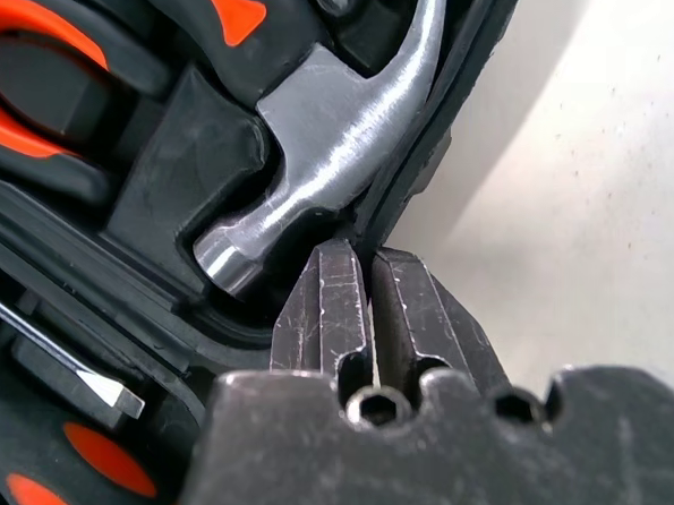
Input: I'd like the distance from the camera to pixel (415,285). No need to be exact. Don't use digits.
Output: three inches
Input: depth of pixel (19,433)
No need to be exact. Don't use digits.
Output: five inches
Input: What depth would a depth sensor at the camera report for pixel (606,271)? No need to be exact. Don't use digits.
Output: five inches
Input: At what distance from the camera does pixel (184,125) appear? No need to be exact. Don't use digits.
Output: five inches
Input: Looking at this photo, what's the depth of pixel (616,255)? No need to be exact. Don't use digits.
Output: five inches
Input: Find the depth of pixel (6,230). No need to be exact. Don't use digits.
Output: four inches
